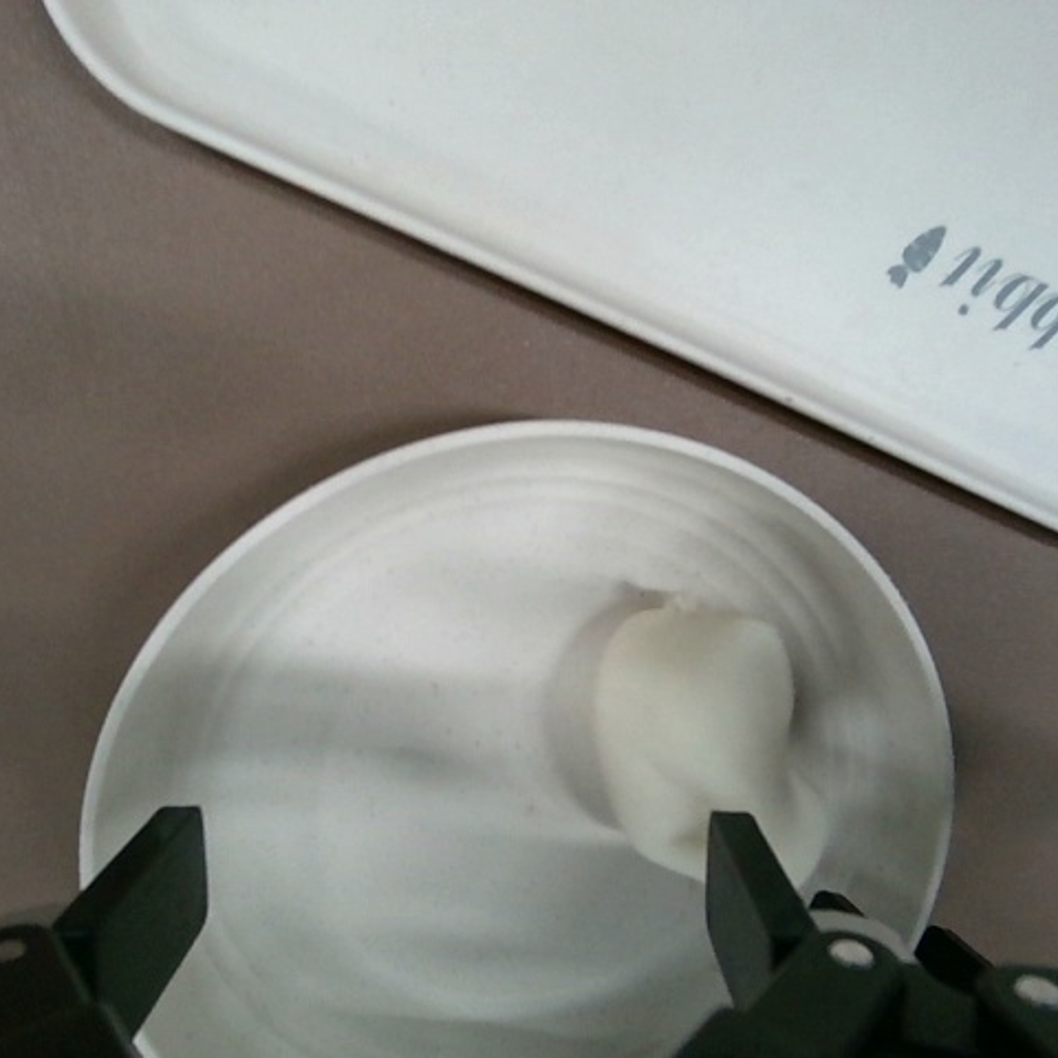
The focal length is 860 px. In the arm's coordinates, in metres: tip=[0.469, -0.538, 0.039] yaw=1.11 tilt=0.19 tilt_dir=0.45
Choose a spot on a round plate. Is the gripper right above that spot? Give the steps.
Round plate: at (362, 688)
Spot straight below the gripper: (440, 763)
Error right in the picture: about -0.018 m
Error up in the picture: about 0.020 m
Picture right, in the arm's axes = (cos(yaw), sin(yaw)) = (cos(1.11), sin(1.11)) = (0.445, 0.896)
Picture up, in the arm's axes = (-sin(yaw), cos(yaw)) = (-0.896, 0.445)
Move = error right * picture right + error up * picture up = -0.018 * (0.445, 0.896) + 0.020 * (-0.896, 0.445) = (-0.026, -0.007) m
Goal = tip + move = (0.469, -0.538) + (-0.026, -0.007) = (0.443, -0.545) m
Length of the move = sqrt((-0.026)^2 + (-0.007)^2) = 0.027 m
Lined up (within 0.02 m)? 0.027 >= 0.02, so no
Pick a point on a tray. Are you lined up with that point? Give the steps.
Tray: at (911, 219)
Spot straight below the gripper: (440, 763)
Error right in the picture: about 0.110 m
Error up in the picture: about 0.124 m
Picture right, in the arm's axes = (cos(yaw), sin(yaw)) = (cos(1.11), sin(1.11)) = (0.445, 0.896)
Picture up, in the arm's axes = (-sin(yaw), cos(yaw)) = (-0.896, 0.445)
Move = error right * picture right + error up * picture up = 0.110 * (0.445, 0.896) + 0.124 * (-0.896, 0.445) = (-0.062, 0.154) m
Goal = tip + move = (0.469, -0.538) + (-0.062, 0.154) = (0.407, -0.384) m
Length of the move = sqrt((-0.062)^2 + 0.154^2) = 0.166 m
Lined up (within 0.02 m)? 0.166 >= 0.02, so no
